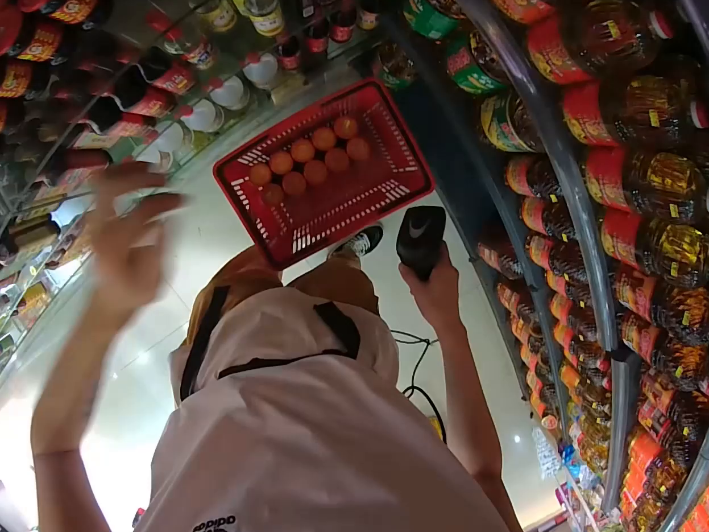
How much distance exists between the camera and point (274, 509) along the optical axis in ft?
0.658

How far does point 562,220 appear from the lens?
73.8 cm

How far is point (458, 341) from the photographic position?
495mm

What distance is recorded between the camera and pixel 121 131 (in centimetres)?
51.1

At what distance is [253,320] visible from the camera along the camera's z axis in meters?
0.481

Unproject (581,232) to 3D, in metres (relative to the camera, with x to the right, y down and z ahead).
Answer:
(0.447, -0.075, 0.574)

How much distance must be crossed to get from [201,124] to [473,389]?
890 mm

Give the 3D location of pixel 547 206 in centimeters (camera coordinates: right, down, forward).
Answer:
(50.2, -16.1, 79.5)

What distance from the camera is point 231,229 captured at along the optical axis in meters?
1.609

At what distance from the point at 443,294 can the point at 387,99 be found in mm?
531

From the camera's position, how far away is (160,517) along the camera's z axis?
7.69 inches

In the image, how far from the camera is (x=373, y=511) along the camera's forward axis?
0.668 feet

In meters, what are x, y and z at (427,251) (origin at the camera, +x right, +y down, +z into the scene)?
(0.109, -0.023, 0.519)

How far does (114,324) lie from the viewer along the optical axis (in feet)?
0.820
